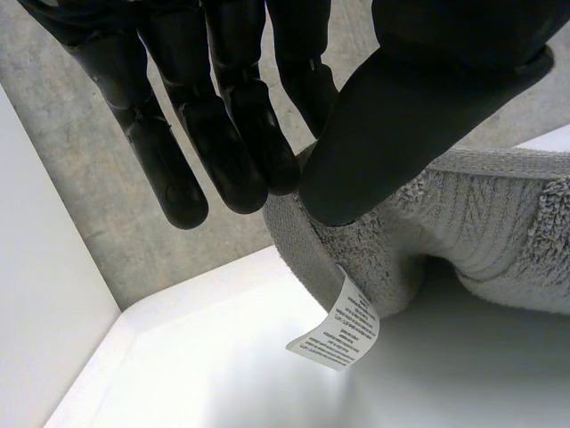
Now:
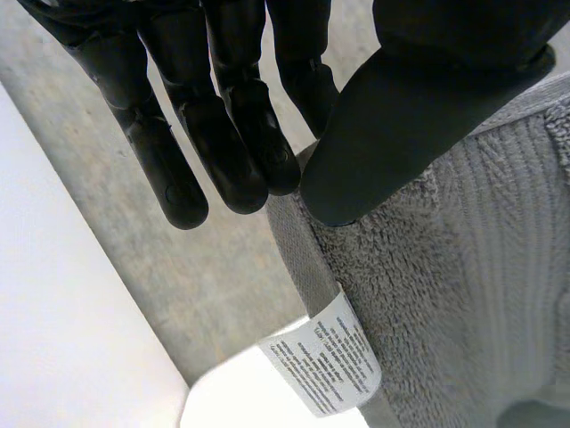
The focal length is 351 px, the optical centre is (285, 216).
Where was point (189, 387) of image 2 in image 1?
[121, 311]
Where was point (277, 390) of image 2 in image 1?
[219, 315]
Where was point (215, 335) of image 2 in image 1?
[159, 257]
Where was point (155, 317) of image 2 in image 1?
[88, 227]
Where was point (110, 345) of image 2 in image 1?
[15, 240]
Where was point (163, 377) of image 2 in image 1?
[88, 293]
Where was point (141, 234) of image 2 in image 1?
[78, 122]
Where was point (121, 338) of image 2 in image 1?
[34, 236]
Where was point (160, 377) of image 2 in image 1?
[84, 292]
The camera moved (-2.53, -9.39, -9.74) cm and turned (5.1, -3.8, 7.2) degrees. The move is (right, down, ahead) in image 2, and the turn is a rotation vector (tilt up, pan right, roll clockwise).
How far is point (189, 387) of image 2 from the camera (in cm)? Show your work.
Match in image 1: (121, 311)
Lens distortion: small
With the camera's turn undone = (121, 311) rotated by (-5.1, 3.8, -7.2) degrees = (159, 361)
Disparity in x = 159 - 189 = -30 px
Pixels from centre = 159 - 285 = -126 px
Depth = (focal length * move right - pixels from centre * move ahead) / disparity = (351 * (-2.53) - (-126) * (-9.74)) / (-30) = (-888.03 - 1227.24) / (-30) = -2115.27 / (-30) = 70.5 cm
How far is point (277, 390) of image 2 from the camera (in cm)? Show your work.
Match in image 1: (219, 315)
Lens distortion: small
With the camera's turn undone = (219, 315) rotated by (-5.1, 3.8, -7.2) degrees = (256, 355)
Disparity in y = 355 - 390 = -35 px
Pixels from centre = 355 - 216 = 139 px
Depth = (focal length * move down - pixels from centre * move ahead) / disparity = (351 * (-9.39) - 139 * (-9.74)) / (-35) = (-3295.89 - (-1353.86)) / (-35) = -1942.03 / (-35) = 55.5 cm
